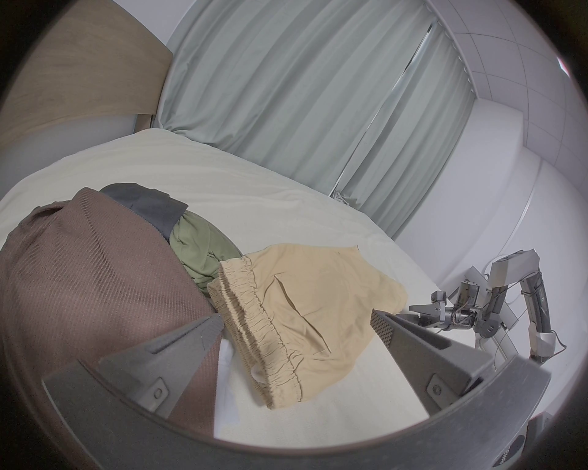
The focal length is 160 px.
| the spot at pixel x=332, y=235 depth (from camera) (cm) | 57 |
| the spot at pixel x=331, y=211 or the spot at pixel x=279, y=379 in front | spot at pixel x=279, y=379 |
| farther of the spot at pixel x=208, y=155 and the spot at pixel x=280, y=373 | spot at pixel x=208, y=155 |
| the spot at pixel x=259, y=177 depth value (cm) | 74 |
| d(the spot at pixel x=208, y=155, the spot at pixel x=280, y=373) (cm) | 84 |
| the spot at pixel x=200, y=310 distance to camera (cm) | 14 |
